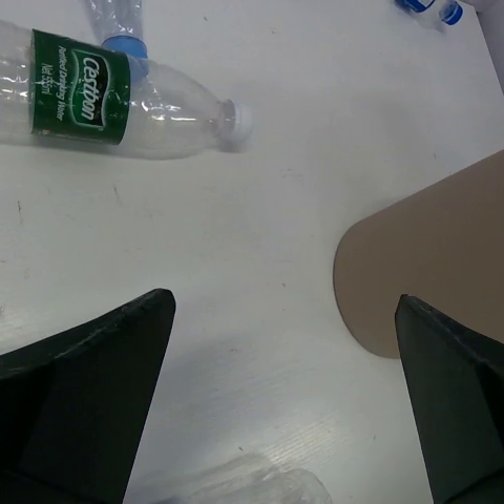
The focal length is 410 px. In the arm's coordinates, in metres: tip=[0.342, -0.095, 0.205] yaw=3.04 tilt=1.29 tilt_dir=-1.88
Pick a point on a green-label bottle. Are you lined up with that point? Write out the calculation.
Green-label bottle: at (79, 92)
Where the gripper would land if lowered straight down: (139, 349)
Gap right in the picture ≈ -0.073 m
Gap up in the picture ≈ 0.144 m
Picture right, in the arm's axes = (cos(yaw), sin(yaw)) = (cos(3.04), sin(3.04)) = (-0.995, 0.101)
Picture up, in the arm's axes = (-sin(yaw), cos(yaw)) = (-0.101, -0.995)
Move = gap right · picture right + gap up · picture up = -0.073 · (-0.995, 0.101) + 0.144 · (-0.101, -0.995) = (0.058, -0.151) m
Goal = tip + move = (0.342, -0.095) + (0.058, -0.151) = (0.400, -0.246) m
Length of the move = √(0.058² + (-0.151)²) = 0.162 m
Lined up (within 0.02 m)? 0.162 ≥ 0.02, so no
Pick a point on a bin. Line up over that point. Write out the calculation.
Bin: at (478, 263)
Where the gripper would land if lowered straight down: (139, 349)
Gap right in the picture ≈ 0.176 m
Gap up in the picture ≈ 0.055 m
Picture right, in the arm's axes = (cos(yaw), sin(yaw)) = (cos(3.04), sin(3.04)) = (-0.995, 0.101)
Picture up, in the arm's axes = (-sin(yaw), cos(yaw)) = (-0.101, -0.995)
Move = gap right · picture right + gap up · picture up = 0.176 · (-0.995, 0.101) + 0.055 · (-0.101, -0.995) = (-0.181, -0.037) m
Goal = tip + move = (0.342, -0.095) + (-0.181, -0.037) = (0.161, -0.132) m
Length of the move = √((-0.181)² + (-0.037)²) = 0.185 m
Already lined up (within 0.02 m)? 0.185 ≥ 0.02, so no
